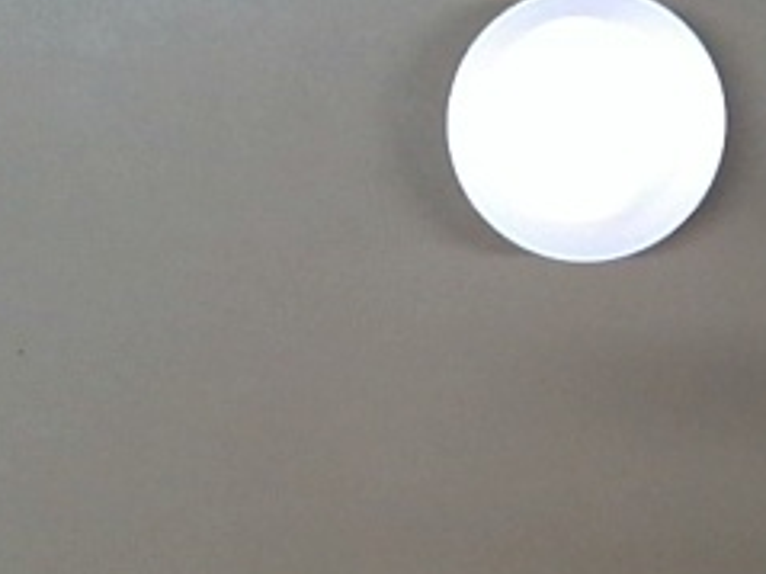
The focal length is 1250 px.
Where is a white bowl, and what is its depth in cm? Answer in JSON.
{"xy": [588, 123], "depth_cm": 56.7}
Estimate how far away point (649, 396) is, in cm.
60.0
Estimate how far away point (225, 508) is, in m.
0.618
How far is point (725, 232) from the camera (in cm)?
58.5
